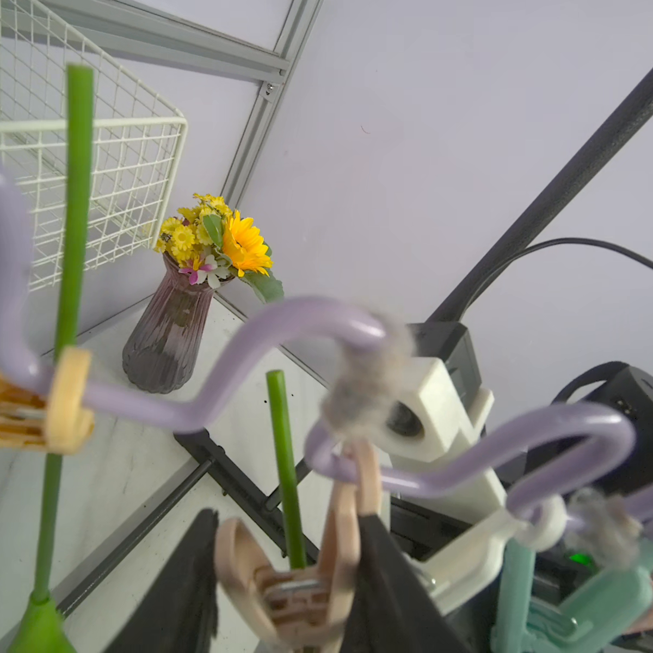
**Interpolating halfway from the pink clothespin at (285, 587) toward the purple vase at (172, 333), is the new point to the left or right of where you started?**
left

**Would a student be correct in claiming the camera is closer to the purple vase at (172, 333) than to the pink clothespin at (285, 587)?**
no

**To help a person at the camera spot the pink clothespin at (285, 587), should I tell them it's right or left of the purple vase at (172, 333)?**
right

